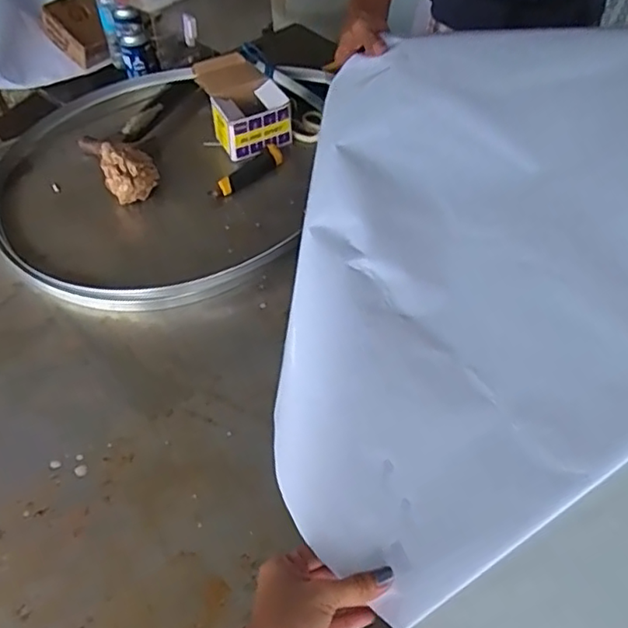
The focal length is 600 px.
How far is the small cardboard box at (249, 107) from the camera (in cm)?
101.7
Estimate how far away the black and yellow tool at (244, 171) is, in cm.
96.2
